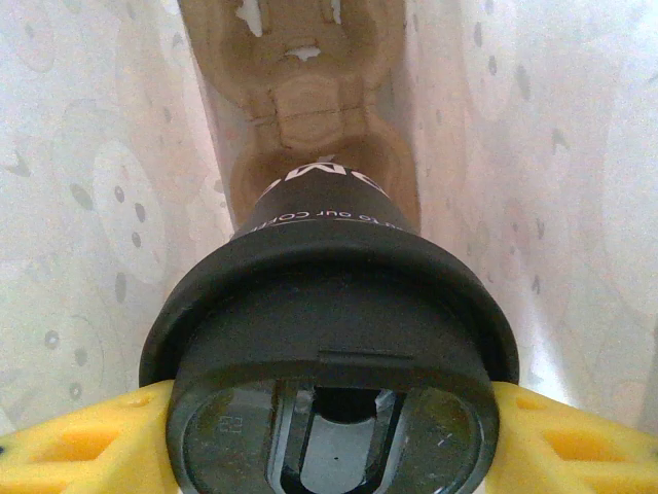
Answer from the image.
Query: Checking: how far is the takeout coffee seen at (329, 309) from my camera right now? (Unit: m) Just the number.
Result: 0.071
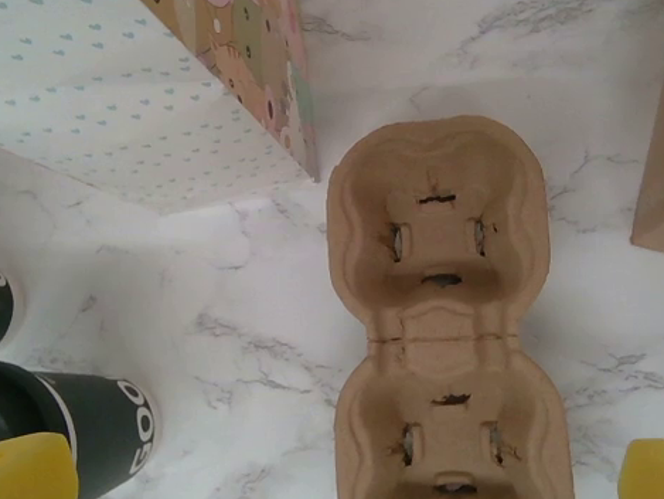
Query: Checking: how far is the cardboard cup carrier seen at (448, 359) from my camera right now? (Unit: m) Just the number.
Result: 0.258
